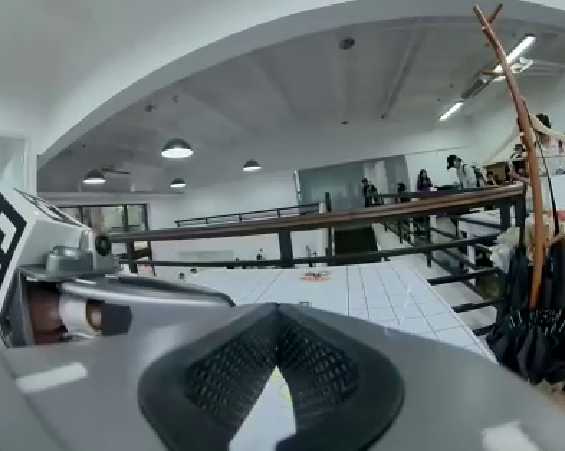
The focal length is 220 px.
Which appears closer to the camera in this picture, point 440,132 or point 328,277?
point 328,277

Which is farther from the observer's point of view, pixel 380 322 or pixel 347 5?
pixel 347 5

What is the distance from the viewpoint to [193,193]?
228.30 inches

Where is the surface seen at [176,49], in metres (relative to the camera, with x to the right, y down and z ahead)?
(-0.740, -1.193, 1.108)

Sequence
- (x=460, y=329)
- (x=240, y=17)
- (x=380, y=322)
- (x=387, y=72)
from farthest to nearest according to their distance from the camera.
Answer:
(x=387, y=72) > (x=240, y=17) > (x=380, y=322) > (x=460, y=329)

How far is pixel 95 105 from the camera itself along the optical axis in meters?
1.405

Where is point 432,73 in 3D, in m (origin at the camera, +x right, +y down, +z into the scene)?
(3.080, -2.982, 3.238)

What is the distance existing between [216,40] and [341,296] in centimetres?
152.6

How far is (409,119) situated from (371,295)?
18.583 feet

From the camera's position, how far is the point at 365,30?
2255 millimetres

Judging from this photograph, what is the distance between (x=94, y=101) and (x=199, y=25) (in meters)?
1.262

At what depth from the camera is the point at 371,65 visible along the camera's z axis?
3.117 metres

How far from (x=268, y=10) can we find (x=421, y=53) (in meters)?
3.478

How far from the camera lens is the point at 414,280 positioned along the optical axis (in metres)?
0.658

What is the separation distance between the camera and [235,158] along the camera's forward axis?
550.7cm

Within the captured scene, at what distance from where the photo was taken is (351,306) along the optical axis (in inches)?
23.25

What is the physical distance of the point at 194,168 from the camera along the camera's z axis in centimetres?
568.0

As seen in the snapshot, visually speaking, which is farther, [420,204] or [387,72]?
[387,72]

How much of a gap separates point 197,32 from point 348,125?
4.593m

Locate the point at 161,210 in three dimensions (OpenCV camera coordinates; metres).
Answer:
(-3.508, -0.379, 5.799)

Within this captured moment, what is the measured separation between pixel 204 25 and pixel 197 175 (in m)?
5.035

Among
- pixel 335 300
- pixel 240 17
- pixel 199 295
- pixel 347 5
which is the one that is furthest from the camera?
pixel 240 17

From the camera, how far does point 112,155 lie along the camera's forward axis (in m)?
4.525
